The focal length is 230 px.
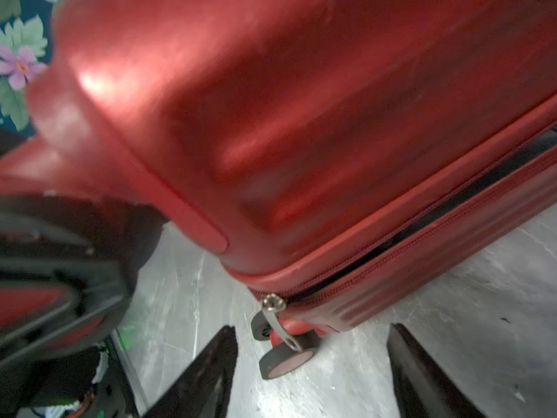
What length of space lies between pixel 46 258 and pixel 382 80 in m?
0.104

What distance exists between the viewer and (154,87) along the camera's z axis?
0.059 m

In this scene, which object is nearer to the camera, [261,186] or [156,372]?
[261,186]

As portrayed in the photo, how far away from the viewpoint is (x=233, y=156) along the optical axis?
0.219 ft

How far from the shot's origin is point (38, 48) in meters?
0.465

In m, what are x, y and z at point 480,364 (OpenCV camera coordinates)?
(0.158, 0.115, 0.166)

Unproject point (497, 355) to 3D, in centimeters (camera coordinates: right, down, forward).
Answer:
(17.0, 10.8, 16.2)

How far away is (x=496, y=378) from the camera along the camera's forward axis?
15.8cm

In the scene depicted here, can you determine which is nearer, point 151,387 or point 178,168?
point 178,168

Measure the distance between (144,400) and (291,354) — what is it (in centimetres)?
23.2

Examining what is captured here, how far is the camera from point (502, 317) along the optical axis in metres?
0.170

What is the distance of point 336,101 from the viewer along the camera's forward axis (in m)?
0.062

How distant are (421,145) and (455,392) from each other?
69 millimetres

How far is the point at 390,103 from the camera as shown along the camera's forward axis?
0.064 meters

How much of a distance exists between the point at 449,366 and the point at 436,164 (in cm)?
17.9

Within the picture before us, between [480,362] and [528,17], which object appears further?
[480,362]

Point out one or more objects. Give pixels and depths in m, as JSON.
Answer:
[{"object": "caster wheel", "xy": [286, 358], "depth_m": 0.201}]

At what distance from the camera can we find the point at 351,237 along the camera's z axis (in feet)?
0.341
